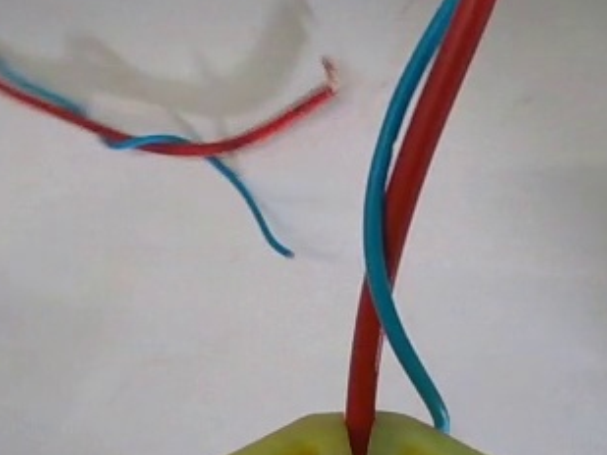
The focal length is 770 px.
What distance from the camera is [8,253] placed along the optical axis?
10.08 inches

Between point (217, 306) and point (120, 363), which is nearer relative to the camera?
point (217, 306)

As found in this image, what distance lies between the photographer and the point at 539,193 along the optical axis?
15.5cm

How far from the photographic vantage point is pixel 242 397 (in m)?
0.228

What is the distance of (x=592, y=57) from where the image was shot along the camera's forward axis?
0.138 metres

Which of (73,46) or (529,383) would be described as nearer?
(529,383)

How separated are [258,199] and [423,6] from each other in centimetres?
6.6

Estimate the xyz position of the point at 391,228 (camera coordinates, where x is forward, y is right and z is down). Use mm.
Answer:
(80, 9, 0)

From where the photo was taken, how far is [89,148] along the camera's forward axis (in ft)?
0.707

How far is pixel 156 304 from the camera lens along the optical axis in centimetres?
23.0

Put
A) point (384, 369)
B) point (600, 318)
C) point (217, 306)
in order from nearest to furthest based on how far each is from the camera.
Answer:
point (600, 318), point (384, 369), point (217, 306)

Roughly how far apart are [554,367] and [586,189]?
0.045 metres

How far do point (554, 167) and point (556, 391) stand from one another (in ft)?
0.179

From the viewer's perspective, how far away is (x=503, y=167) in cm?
15.6

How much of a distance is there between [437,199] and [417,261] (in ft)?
0.057

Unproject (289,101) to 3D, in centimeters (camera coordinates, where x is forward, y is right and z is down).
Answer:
(17.6, -0.3, -2.9)

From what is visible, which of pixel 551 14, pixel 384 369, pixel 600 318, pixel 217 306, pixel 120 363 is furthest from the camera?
pixel 120 363

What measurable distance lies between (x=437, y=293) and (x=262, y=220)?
48mm

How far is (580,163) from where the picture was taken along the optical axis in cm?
14.8

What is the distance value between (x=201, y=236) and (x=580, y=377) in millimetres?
102

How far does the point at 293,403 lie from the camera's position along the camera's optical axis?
21.9 cm

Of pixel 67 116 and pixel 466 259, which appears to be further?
pixel 67 116

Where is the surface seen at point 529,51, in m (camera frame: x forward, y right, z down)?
(0.143, 0.043, -0.034)
